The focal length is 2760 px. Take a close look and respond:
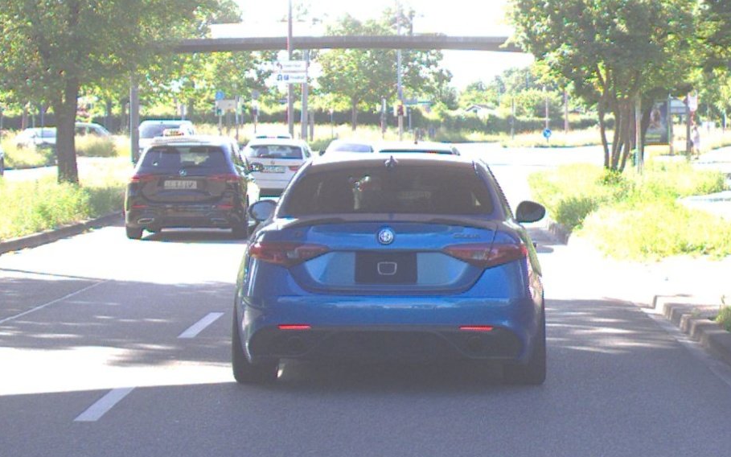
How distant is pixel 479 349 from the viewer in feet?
50.7

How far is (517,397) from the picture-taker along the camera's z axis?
1635 cm

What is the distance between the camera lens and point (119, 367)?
18177 millimetres

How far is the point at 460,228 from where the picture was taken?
15.5 metres

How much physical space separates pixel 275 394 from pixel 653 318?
24.5 feet

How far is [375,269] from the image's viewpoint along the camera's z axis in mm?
15419

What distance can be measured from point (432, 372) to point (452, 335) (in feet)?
1.49

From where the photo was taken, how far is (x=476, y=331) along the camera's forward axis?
1531cm

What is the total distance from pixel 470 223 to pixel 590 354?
3.85 meters

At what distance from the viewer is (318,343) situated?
1540 centimetres

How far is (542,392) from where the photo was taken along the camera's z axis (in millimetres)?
16100

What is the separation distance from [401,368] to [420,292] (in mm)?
440

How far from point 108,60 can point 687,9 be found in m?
14.9

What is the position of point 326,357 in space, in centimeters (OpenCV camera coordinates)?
(-22, 72, 1552)

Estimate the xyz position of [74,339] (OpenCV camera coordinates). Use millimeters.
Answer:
(-2124, 804, 20224)

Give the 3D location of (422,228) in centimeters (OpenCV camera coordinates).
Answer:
(32, 0, 1545)

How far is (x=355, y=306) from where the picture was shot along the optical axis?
1534cm
